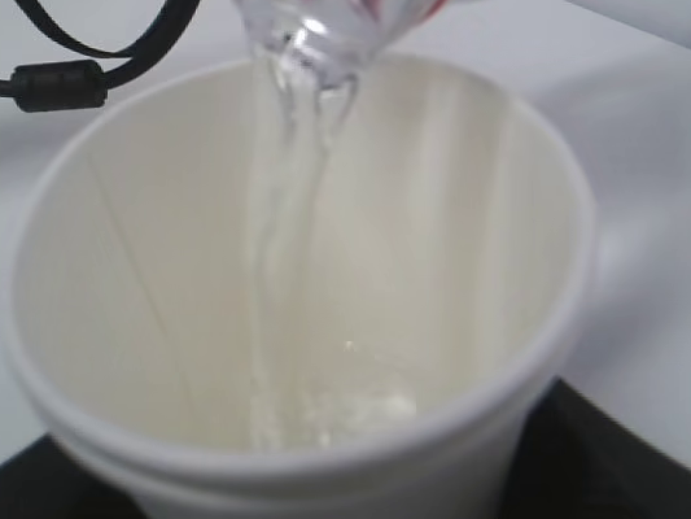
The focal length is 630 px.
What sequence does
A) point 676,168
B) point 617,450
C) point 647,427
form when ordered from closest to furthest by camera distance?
point 617,450 → point 647,427 → point 676,168

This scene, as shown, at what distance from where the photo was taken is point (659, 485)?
71 millimetres

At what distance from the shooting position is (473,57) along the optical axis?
401 millimetres

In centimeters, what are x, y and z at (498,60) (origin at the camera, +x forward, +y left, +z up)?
(39.5, -9.5, 12.3)

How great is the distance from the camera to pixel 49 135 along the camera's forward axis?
0.364 meters

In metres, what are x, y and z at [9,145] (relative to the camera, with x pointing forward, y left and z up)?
(0.359, 0.190, 0.064)

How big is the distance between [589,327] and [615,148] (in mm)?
122

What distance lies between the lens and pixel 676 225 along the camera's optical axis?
0.871ft

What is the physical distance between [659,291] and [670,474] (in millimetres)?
183

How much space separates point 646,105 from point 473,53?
0.113 meters

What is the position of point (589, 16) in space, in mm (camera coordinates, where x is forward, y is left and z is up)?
(431, -164, 164)

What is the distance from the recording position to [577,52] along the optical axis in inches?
15.45

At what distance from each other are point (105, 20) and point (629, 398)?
469 millimetres

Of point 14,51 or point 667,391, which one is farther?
point 14,51

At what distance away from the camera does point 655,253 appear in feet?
0.833

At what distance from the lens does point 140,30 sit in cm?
47.7

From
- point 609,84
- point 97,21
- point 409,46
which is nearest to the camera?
point 609,84

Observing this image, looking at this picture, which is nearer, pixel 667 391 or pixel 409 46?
pixel 667 391

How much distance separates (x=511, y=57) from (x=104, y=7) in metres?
0.338

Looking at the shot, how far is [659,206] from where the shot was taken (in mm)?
275

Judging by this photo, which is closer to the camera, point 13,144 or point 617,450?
point 617,450

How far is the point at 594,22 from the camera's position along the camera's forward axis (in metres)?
0.423

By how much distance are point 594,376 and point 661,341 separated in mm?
29
